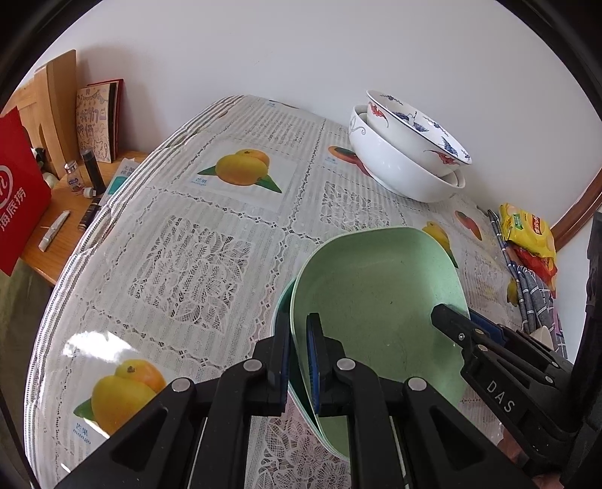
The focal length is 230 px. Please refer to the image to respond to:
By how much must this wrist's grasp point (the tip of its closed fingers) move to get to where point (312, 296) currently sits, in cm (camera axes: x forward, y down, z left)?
(1.0, -1.3, -1.0)

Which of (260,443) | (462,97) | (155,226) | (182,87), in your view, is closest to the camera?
(260,443)

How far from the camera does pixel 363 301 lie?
0.159 metres

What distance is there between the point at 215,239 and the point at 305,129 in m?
0.242

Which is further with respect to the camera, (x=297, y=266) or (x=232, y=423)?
(x=297, y=266)

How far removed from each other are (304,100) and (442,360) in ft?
1.424

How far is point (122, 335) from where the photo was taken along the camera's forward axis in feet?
0.385

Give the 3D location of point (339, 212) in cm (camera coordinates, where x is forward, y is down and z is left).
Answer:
(23.3, -5.1, -4.4)

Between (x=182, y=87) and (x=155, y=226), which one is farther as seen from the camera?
(x=182, y=87)

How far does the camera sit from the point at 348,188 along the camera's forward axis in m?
0.260

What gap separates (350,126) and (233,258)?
9.24 inches

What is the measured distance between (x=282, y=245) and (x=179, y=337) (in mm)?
108

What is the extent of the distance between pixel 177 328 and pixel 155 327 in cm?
1.6

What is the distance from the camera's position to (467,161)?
24.0 centimetres

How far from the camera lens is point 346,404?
0.218ft

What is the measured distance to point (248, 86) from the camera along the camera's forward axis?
1.084ft

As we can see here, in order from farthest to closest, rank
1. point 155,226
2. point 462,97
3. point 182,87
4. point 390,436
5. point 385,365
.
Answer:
point 182,87
point 462,97
point 155,226
point 385,365
point 390,436

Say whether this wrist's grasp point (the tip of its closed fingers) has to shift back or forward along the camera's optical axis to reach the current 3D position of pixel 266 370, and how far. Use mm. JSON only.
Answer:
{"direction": "back", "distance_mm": 52}

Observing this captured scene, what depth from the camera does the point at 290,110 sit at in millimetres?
339

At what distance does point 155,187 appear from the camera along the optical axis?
0.604 feet

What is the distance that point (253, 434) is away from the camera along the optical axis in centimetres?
11.4

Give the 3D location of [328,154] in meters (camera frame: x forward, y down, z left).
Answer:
(0.289, -0.146, -0.043)

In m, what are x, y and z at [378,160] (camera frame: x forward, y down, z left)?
(0.242, -0.119, -0.095)

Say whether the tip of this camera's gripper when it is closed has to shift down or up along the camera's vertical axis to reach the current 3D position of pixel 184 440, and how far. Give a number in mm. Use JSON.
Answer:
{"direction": "down", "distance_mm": 18}

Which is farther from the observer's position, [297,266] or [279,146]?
[279,146]

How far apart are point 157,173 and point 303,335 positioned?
20.9cm

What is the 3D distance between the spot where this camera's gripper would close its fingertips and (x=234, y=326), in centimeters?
4.6
